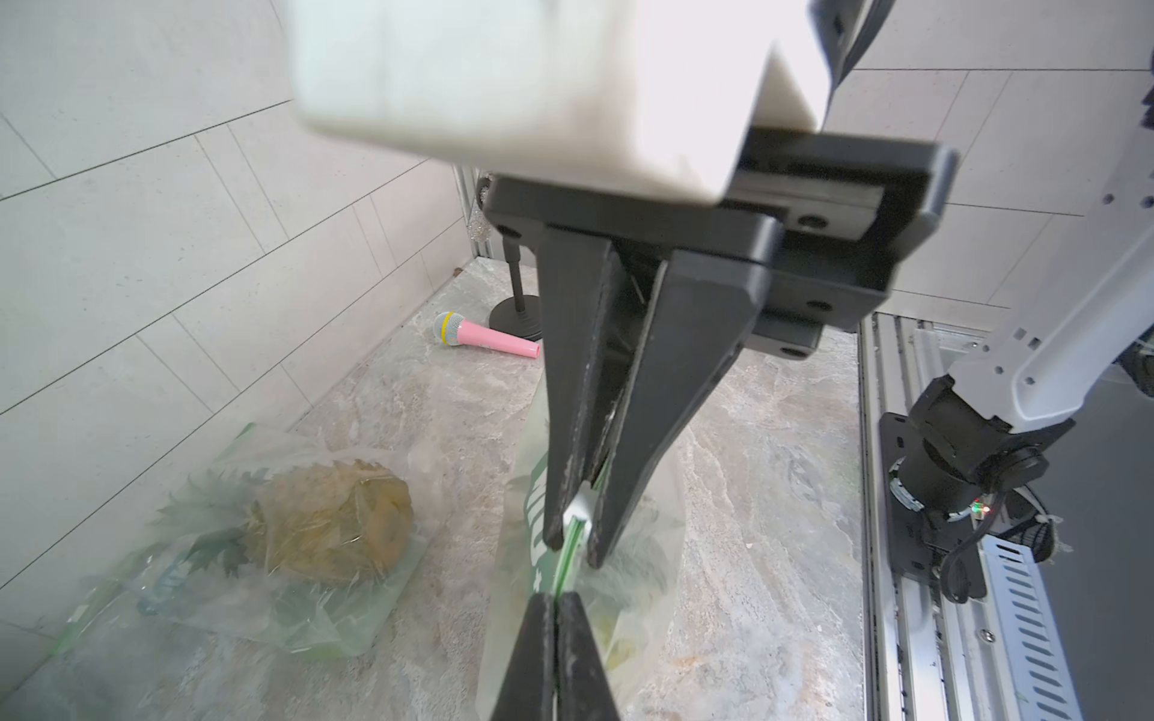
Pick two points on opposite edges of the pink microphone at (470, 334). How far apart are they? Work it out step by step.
Real span ≈ 15.2 cm
Edges: (436, 322), (526, 356)
Span in pixels = √((526 − 436)² + (356 − 322)²) = 96 px
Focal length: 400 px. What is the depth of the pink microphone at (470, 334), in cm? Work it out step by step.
Depth = focal length × real span / span in pixels = 400 × 15.2 / 96 = 63.3 cm
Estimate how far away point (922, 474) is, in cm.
39.8
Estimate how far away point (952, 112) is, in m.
0.481
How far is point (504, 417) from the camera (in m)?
0.552
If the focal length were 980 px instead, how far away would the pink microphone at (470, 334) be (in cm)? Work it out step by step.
Depth = focal length × real span / span in pixels = 980 × 15.2 / 96 = 155.2 cm
